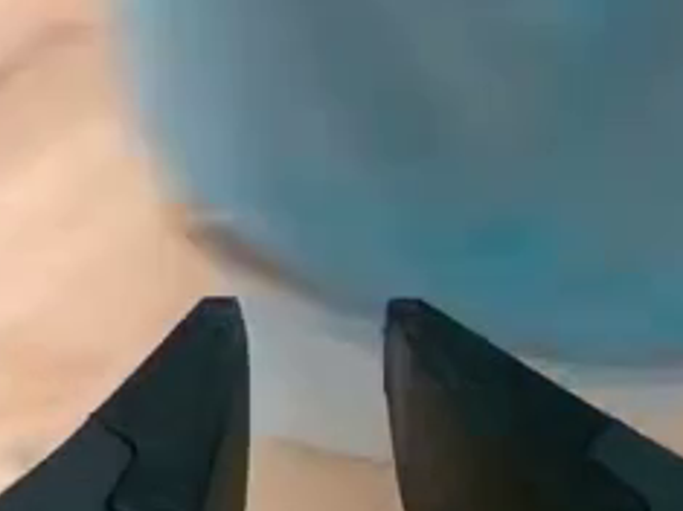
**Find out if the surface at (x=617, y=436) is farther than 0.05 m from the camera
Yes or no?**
yes

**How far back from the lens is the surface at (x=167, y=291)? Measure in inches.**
It's roughly 14 in from the lens.

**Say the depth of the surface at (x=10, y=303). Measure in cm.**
34 cm, roughly.

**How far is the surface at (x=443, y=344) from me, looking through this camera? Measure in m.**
It's about 0.09 m away.

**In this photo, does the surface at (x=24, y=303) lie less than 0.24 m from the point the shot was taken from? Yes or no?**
no

